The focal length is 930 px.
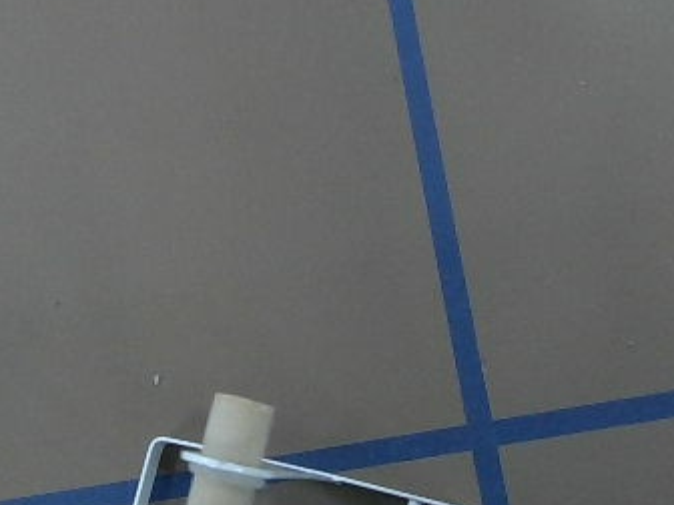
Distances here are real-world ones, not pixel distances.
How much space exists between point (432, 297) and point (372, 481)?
77 mm

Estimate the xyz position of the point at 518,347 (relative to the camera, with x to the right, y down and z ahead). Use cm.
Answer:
(7.2, 3.8, 36.8)

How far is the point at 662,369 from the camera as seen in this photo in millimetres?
360

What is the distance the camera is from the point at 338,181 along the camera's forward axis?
392 mm

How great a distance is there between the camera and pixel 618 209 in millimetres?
377

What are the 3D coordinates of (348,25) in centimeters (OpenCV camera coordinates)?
(0.5, -9.9, 40.8)

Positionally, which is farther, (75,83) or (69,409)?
(75,83)

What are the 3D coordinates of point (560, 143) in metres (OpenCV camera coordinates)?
(0.092, -0.045, 0.386)

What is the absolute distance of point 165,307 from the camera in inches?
15.22

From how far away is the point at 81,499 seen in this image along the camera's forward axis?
37.1 centimetres

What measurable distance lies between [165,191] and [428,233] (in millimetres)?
113

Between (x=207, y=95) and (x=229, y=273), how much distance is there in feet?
0.264

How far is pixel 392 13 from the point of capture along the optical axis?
1.337 feet

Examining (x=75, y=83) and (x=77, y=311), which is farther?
(x=75, y=83)

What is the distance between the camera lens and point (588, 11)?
0.398 meters

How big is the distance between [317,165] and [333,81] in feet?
0.126

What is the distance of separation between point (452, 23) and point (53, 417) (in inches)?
9.30

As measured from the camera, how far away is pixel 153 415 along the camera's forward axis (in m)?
0.376

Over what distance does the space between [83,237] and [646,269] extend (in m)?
0.233

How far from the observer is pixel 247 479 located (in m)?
0.192
